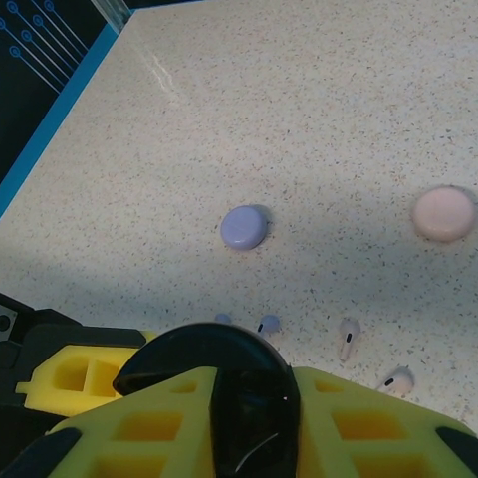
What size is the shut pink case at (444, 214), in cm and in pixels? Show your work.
True size ≈ 4.9 cm
Edge pixels: (415, 204), (473, 224)
Apparent size = sqrt((473 - 415)^2 + (224 - 204)^2) = 61 px
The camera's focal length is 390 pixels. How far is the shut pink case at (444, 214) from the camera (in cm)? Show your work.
Distance = focal length * true size / apparent size = 390 * 4.9 / 61 = 31.3 cm
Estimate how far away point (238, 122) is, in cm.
49.9
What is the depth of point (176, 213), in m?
0.470
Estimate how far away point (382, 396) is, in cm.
7.3
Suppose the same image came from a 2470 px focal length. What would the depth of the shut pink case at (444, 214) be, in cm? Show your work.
Distance = focal length * true size / apparent size = 2470 * 4.9 / 61 = 198.4 cm
